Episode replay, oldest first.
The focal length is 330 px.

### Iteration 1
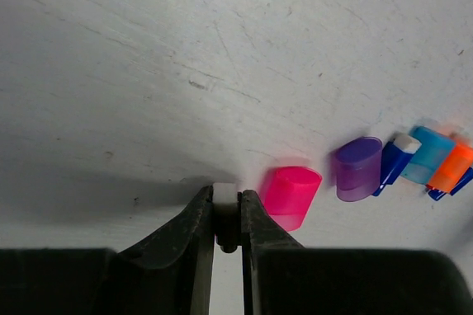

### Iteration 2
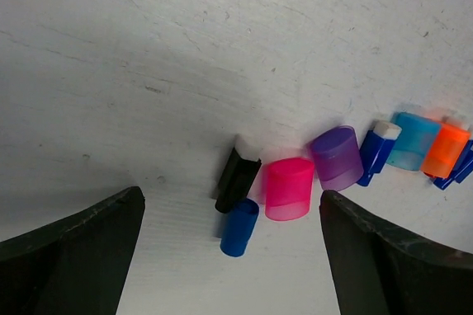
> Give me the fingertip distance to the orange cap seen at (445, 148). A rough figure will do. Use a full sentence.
The distance separating the orange cap seen at (445, 148) from the fingertips is 5in.
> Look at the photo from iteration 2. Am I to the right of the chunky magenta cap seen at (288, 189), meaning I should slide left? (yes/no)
no
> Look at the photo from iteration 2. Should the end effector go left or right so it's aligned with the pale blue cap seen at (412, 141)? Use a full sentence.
The pale blue cap seen at (412, 141) lies to the gripper's right.
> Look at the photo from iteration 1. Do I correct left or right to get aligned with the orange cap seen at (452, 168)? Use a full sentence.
To bring the tool in line with the orange cap seen at (452, 168), nudge it right.
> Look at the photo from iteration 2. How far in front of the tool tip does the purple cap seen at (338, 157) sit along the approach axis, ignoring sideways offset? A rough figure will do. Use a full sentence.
Moving straight along its axis, the tool tip reaches the level of the purple cap seen at (338, 157) after 1in.
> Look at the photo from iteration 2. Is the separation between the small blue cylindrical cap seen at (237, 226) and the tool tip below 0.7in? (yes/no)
no
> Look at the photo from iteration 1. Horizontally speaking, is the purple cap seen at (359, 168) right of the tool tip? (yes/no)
yes
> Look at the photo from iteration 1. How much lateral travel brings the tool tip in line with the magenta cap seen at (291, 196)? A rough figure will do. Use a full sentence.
The side offset from the fingertips to the magenta cap seen at (291, 196) works out to 1in to the right.
